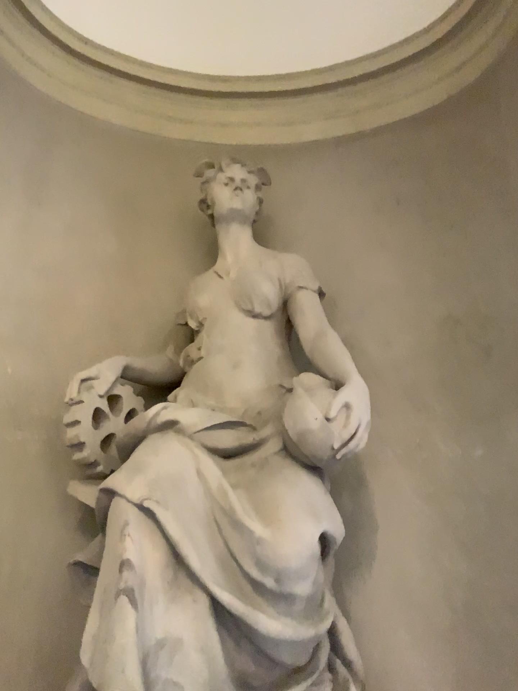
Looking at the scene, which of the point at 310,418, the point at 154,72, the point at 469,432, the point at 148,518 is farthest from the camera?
the point at 154,72

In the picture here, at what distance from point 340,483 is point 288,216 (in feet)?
6.04

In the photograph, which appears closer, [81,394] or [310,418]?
[310,418]

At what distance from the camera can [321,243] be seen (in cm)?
383

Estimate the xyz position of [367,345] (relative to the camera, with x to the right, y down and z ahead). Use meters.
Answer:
(0.65, 0.01, 3.51)

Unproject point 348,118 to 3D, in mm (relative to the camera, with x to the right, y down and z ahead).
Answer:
(627, -1601, 4094)

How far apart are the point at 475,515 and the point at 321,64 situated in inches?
132

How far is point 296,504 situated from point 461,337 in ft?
5.05

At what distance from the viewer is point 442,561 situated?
9.51ft

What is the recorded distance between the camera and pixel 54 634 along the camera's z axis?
295 centimetres

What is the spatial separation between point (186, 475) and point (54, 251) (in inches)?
78.0

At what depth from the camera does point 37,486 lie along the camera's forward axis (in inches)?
122

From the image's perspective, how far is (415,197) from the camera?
3.67m

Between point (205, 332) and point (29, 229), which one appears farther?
point (29, 229)

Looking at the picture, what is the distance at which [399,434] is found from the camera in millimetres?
3246

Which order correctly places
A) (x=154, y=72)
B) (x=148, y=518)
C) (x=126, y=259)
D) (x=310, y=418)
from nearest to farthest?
(x=148, y=518), (x=310, y=418), (x=126, y=259), (x=154, y=72)

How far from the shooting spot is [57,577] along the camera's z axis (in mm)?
3033

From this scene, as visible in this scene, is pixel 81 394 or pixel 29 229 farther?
pixel 29 229

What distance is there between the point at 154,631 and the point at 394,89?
364 cm

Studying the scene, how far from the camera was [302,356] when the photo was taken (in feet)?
10.8

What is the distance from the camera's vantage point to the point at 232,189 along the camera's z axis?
324 centimetres

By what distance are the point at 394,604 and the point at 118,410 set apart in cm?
173

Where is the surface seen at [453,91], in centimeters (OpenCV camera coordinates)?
(124, -161, 368)
